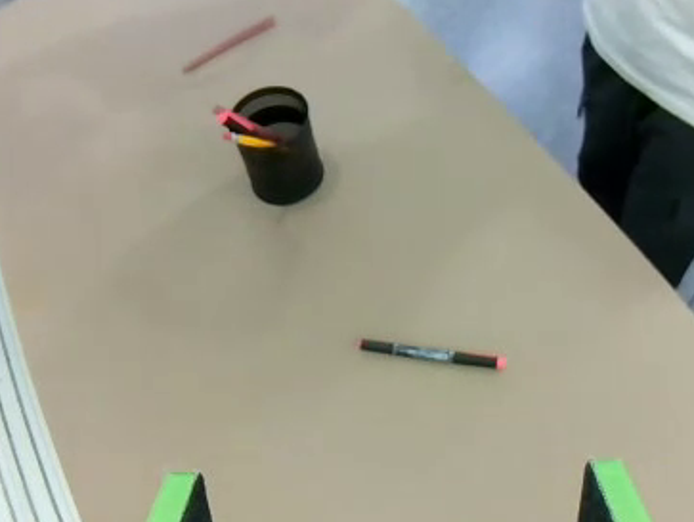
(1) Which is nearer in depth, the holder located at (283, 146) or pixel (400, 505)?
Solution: pixel (400, 505)
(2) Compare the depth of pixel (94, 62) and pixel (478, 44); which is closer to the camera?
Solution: pixel (94, 62)
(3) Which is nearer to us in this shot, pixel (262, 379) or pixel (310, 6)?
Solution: pixel (262, 379)
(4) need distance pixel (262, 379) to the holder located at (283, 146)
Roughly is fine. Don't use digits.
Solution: two hundred twenty-three millimetres
